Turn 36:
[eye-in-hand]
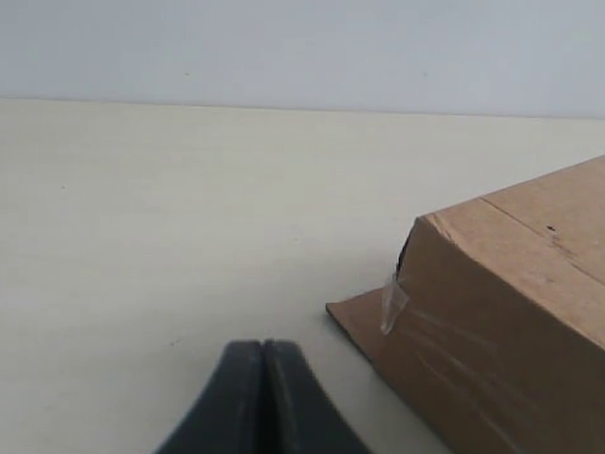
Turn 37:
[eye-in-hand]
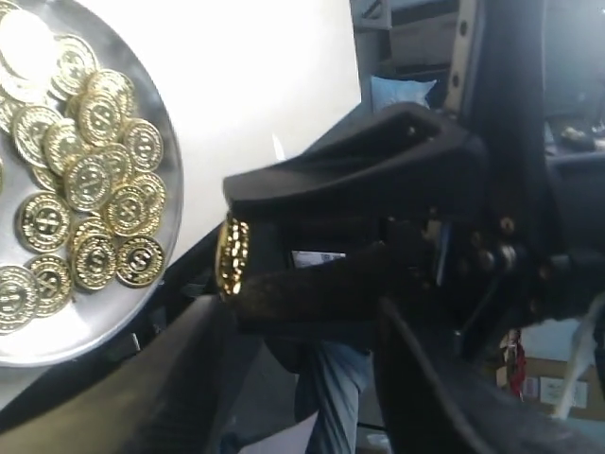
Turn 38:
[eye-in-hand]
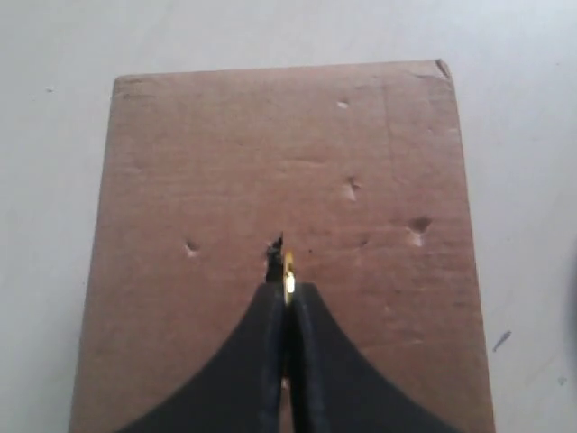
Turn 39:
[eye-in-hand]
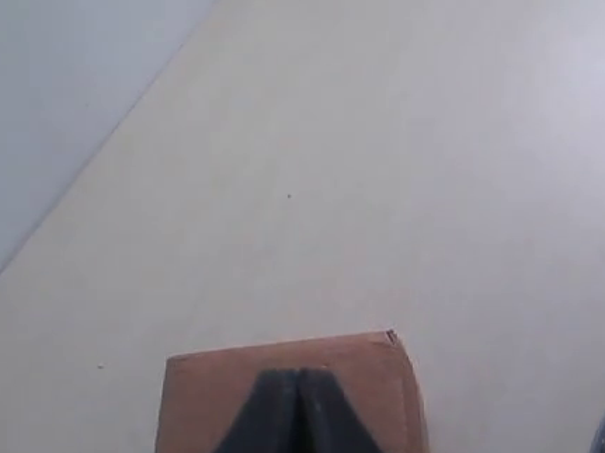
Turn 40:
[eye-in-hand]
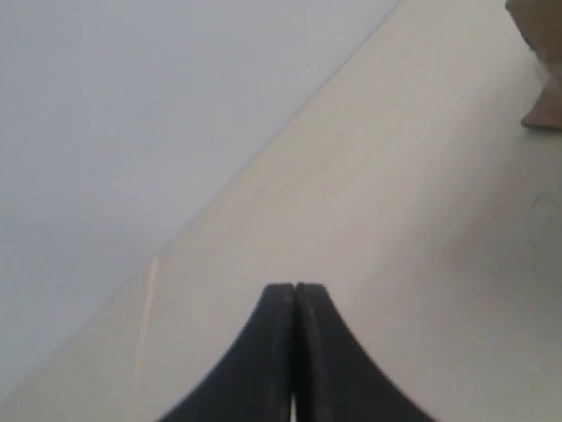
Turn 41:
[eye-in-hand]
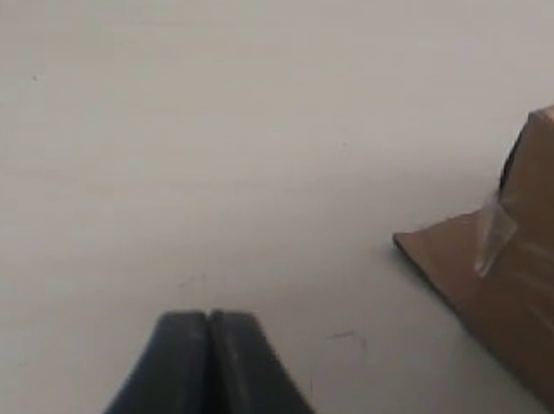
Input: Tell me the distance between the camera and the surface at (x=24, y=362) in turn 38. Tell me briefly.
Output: 26.0 cm, roughly.
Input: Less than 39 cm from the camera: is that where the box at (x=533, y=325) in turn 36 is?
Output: yes
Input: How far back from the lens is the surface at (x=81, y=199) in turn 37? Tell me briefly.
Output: 28.1 cm, roughly.
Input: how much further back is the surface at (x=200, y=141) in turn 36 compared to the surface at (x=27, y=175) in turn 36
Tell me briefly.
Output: Roughly 8.0 cm farther from the camera.
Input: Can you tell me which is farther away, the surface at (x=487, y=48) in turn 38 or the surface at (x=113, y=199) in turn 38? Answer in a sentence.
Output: The surface at (x=487, y=48) in turn 38, it's more distant.
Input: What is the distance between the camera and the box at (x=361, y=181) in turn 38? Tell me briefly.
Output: Estimated at 15.5 cm.
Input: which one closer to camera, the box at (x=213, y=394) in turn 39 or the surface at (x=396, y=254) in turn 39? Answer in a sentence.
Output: The box at (x=213, y=394) in turn 39 sits closer.
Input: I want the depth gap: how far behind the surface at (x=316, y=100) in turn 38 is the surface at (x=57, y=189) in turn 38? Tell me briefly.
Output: by 12.3 cm
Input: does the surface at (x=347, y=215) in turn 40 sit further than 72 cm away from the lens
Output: no
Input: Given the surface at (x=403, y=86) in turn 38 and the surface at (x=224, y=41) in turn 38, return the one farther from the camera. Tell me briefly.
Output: Looks like the surface at (x=224, y=41) in turn 38.
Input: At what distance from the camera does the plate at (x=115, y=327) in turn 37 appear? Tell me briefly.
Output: 28.8 cm from the camera.
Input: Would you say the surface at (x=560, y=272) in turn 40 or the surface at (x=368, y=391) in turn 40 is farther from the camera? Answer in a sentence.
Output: The surface at (x=560, y=272) in turn 40 is farther.
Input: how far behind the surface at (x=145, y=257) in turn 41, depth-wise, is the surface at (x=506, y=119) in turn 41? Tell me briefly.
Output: Just about 11.1 cm.
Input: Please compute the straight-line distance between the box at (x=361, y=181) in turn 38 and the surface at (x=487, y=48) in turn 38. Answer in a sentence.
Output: They're about 18.0 cm apart.
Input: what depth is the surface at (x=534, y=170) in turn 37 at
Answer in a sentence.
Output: I'd say 14.5 cm.
